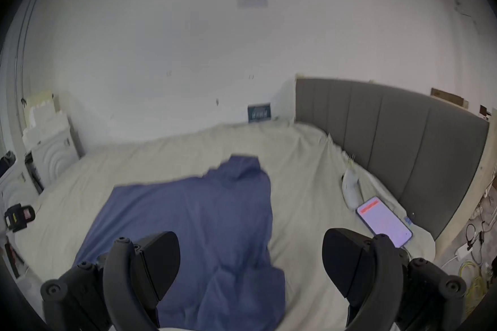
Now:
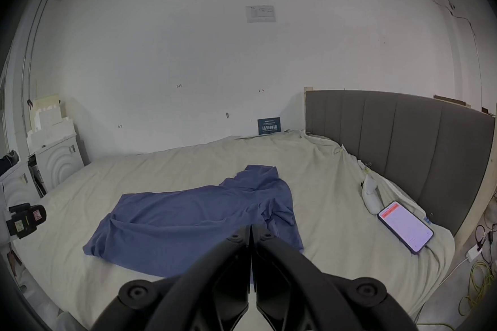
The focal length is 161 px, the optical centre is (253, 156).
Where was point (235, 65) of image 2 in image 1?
[224, 52]
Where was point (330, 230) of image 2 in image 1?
[304, 224]
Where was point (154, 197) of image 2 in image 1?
[142, 189]
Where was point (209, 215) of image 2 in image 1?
[191, 206]
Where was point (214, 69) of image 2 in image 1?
[203, 57]
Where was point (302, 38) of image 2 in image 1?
[293, 24]
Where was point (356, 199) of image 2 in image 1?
[335, 193]
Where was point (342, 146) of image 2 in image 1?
[328, 135]
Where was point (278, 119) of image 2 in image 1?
[268, 105]
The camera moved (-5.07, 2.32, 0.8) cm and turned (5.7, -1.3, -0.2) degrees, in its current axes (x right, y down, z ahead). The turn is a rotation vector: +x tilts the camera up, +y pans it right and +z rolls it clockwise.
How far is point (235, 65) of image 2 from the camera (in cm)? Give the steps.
In image 1: (224, 52)
Lens distortion: too large to triangulate
Estimated depth ~ 105.0 cm
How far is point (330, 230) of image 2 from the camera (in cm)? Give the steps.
In image 1: (304, 224)
Lens distortion: too large to triangulate
Estimated depth ~ 32.3 cm
